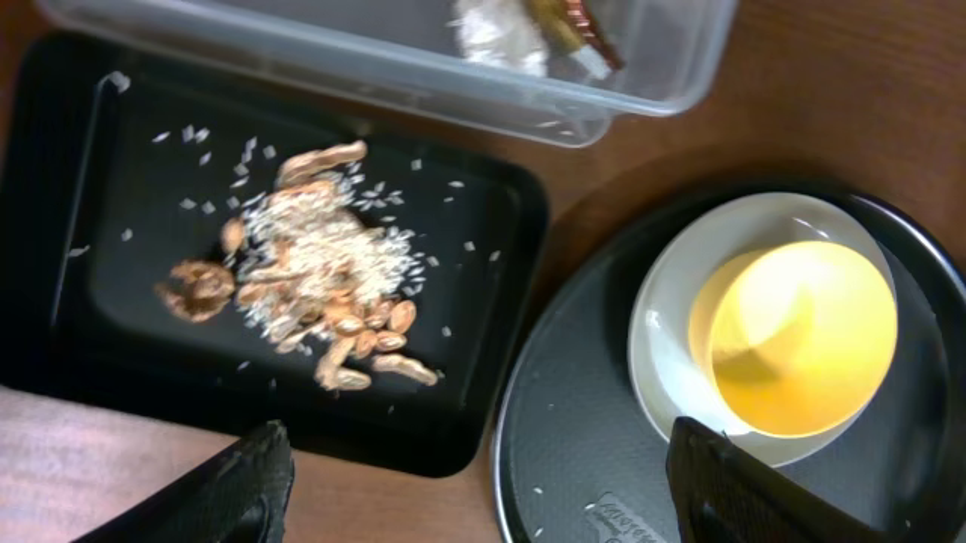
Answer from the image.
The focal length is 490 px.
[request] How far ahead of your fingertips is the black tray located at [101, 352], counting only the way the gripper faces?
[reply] 169mm.
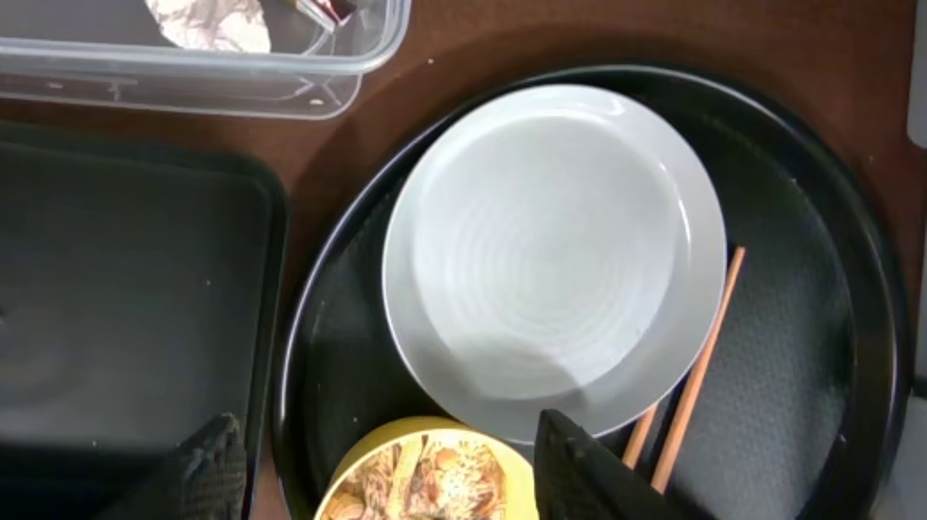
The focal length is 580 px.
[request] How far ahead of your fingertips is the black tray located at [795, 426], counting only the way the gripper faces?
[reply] 195mm.
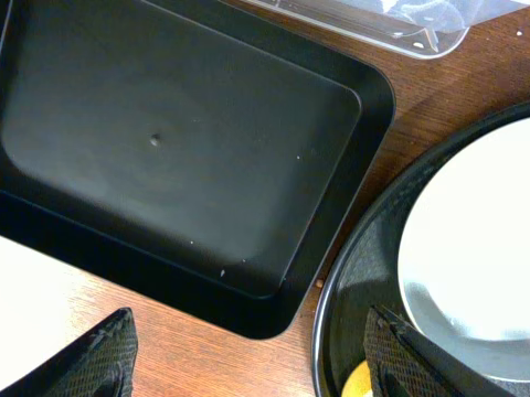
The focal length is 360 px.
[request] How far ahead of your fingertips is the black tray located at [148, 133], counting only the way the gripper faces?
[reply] 179mm.
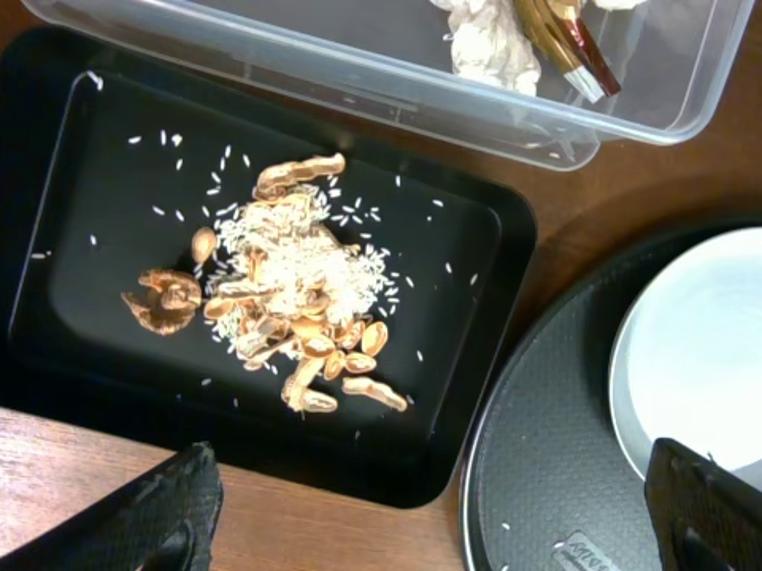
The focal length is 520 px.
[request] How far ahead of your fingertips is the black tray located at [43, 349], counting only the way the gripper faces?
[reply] 174mm.
